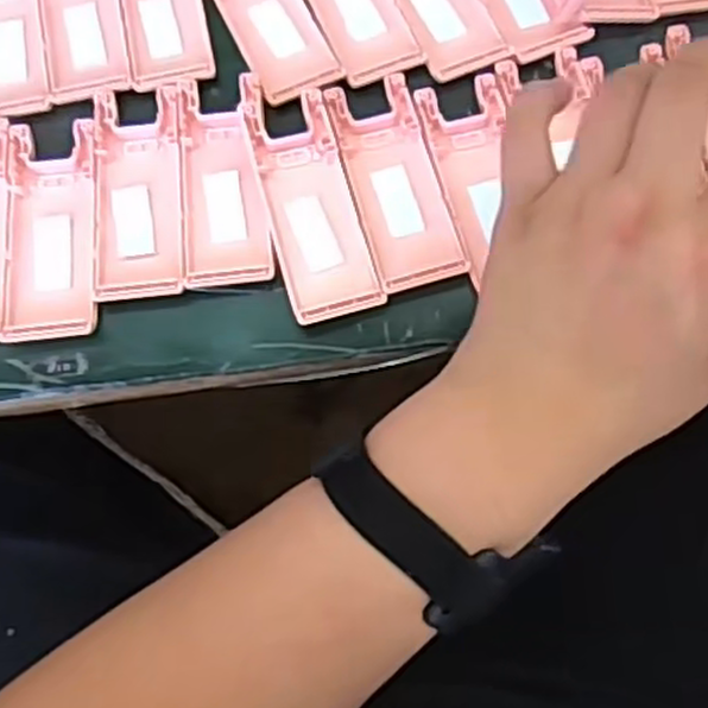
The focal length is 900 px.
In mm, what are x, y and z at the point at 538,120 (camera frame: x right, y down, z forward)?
(69, -87, 330)

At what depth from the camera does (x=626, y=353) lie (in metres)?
0.307

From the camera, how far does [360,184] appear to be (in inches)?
16.00

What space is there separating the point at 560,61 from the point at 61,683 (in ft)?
1.112

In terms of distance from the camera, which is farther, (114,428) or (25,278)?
(114,428)

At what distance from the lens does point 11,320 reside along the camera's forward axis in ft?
1.290

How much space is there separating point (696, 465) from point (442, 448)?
208mm

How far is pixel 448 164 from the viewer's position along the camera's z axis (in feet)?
1.342

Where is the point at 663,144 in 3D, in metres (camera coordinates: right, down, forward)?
(0.109, -0.074, 0.312)

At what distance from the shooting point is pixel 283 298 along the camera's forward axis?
0.395 metres

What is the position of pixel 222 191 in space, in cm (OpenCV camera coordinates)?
(-6.0, -7.5, 41.0)

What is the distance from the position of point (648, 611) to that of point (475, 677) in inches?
3.70

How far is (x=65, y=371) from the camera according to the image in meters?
0.391

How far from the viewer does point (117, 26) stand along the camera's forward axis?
0.436 m

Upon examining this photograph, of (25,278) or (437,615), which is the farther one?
(25,278)

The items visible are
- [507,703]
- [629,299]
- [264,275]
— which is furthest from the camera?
[507,703]

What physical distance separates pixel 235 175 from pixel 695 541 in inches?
11.67

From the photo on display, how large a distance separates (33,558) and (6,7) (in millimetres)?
317

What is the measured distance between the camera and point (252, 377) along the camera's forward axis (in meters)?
0.394

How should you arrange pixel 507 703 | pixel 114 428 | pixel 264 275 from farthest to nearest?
pixel 114 428 > pixel 507 703 > pixel 264 275

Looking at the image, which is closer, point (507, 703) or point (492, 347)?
point (492, 347)

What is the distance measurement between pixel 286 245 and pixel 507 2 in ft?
0.553

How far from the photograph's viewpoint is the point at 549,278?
32.4cm
